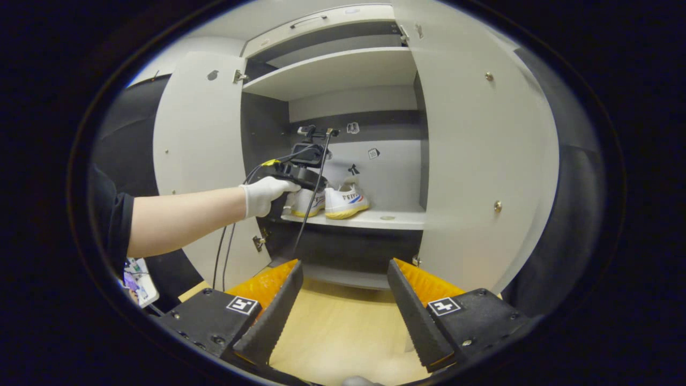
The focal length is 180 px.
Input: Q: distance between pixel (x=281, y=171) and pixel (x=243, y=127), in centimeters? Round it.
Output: 25
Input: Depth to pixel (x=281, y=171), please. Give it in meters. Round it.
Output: 0.32
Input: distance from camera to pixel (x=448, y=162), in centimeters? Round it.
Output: 19
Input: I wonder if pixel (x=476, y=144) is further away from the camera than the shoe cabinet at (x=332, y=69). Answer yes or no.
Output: no
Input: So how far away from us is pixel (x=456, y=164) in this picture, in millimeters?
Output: 167
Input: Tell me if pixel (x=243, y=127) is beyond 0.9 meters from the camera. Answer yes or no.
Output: no
